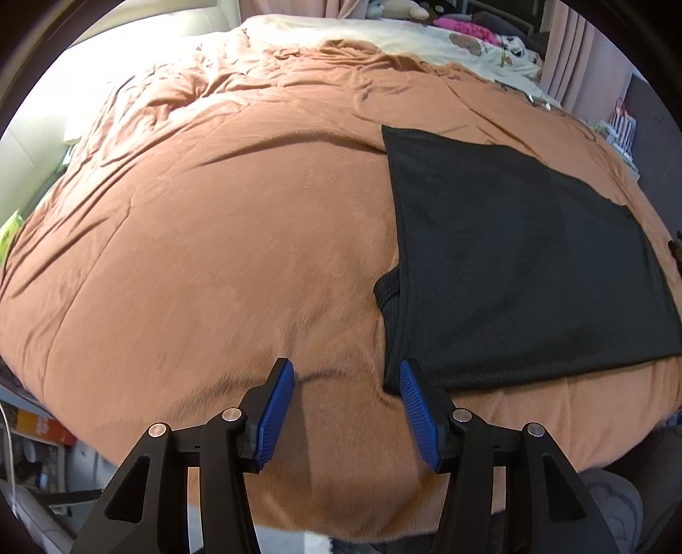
Question: Depth-wise, the surface at 497,104 or the surface at 457,215: which comes first? Use a full sentence.
Answer: Of the surface at 497,104 and the surface at 457,215, nearest the camera position is the surface at 457,215.

Question: Depth-wise, the surface at 455,434 or the surface at 521,390: which comes first? Use a full sentence.
Answer: Of the surface at 455,434 and the surface at 521,390, nearest the camera position is the surface at 455,434.

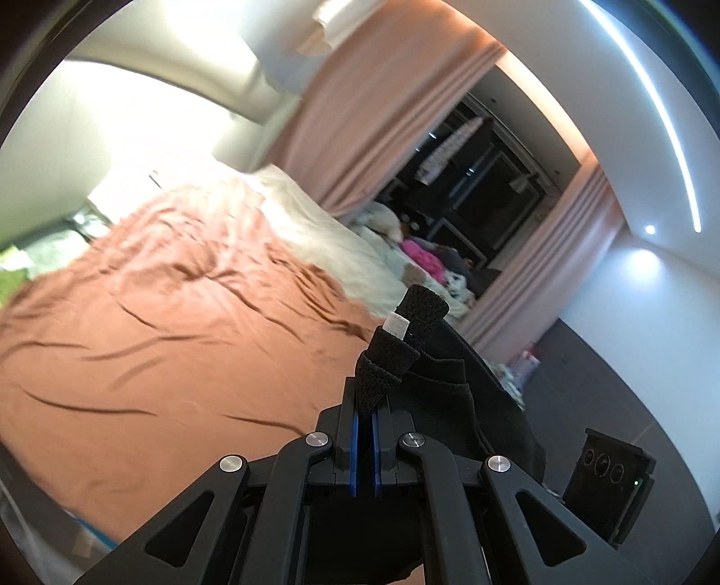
Question: Depth-wise, the surface at 537,205 or the surface at 153,178: which comes first? Use a full sentence.
Answer: Of the surface at 537,205 and the surface at 153,178, nearest the camera position is the surface at 153,178.

Question: Depth-wise, the surface at 154,176 or the surface at 339,312: which comes first? Use a full sentence.
Answer: Of the surface at 154,176 and the surface at 339,312, nearest the camera position is the surface at 154,176.

